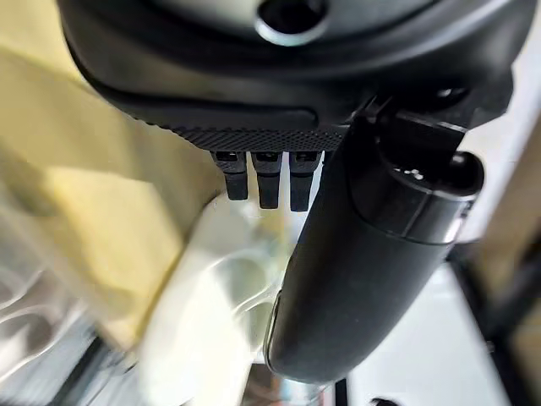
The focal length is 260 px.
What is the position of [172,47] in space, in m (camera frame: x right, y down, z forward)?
(-0.020, -0.029, 0.046)

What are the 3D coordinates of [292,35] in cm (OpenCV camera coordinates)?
(0.2, -2.9, 4.2)

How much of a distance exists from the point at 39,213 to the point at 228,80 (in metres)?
0.13

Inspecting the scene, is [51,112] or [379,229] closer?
[379,229]

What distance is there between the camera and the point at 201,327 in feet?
0.72

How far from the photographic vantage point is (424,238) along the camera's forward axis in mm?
51

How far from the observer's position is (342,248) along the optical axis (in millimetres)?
59

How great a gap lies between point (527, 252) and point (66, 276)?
1.270 feet

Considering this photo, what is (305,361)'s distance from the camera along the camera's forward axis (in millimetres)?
89

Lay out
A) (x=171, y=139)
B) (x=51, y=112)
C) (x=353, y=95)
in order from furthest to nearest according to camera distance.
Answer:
(x=171, y=139)
(x=51, y=112)
(x=353, y=95)

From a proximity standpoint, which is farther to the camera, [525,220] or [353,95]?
[525,220]

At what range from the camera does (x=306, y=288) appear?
2.85 inches

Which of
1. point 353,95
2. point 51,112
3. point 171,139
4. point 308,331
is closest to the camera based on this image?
point 353,95

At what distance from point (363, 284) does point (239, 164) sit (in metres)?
0.10

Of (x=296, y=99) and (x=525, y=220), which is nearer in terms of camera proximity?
(x=296, y=99)

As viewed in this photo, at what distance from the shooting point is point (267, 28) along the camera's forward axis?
4.1cm

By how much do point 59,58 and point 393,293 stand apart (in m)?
0.18

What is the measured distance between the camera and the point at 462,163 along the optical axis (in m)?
0.05

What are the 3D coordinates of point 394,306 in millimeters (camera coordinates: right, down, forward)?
(28, 24, 65)

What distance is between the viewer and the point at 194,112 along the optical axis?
0.06m

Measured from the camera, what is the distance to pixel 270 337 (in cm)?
10.2
